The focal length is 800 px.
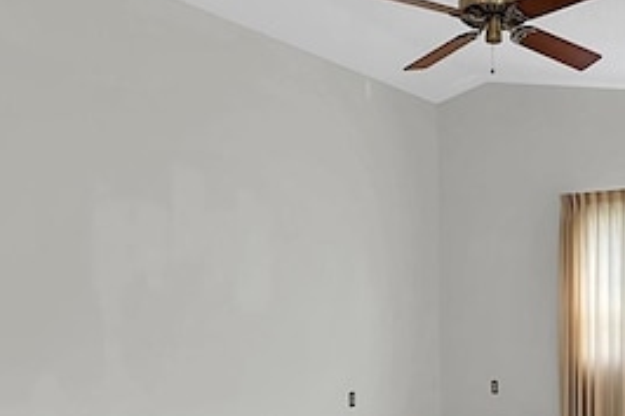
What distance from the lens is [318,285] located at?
6074mm

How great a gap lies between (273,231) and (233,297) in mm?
588

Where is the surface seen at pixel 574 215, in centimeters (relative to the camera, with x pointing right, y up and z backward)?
(215, -4, -638)

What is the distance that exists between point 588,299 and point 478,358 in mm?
1197

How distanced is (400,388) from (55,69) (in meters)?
3.60

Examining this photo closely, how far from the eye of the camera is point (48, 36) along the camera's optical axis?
15.6ft

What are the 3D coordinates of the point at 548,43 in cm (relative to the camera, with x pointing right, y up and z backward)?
(113, 79, -379)

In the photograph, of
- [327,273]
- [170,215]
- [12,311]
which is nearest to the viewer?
[12,311]

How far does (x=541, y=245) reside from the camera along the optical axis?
663 cm

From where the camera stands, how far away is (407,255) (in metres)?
6.92

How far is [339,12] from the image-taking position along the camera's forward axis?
5.53 m

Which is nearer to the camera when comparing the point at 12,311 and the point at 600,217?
the point at 12,311

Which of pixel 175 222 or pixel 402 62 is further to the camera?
pixel 402 62

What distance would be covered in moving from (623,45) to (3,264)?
370 cm

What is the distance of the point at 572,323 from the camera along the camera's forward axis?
6257 millimetres

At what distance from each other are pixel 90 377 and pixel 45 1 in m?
2.00

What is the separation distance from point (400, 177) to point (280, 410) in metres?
2.32

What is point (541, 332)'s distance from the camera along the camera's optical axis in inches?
257

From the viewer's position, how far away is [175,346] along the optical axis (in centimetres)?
509

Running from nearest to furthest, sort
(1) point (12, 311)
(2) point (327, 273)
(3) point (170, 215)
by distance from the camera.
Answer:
(1) point (12, 311) → (3) point (170, 215) → (2) point (327, 273)

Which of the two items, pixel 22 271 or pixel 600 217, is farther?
pixel 600 217

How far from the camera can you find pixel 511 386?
667 centimetres

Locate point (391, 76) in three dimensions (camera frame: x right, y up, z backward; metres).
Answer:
(0.67, 1.06, -6.73)
